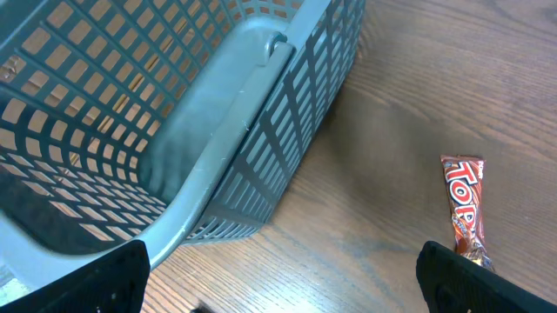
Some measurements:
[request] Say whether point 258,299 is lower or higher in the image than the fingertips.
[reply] lower
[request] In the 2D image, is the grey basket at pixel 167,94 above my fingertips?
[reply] yes
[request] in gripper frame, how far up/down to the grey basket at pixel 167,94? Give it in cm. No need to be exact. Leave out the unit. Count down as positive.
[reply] 3
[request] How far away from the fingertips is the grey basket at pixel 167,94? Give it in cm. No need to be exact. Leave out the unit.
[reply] 41
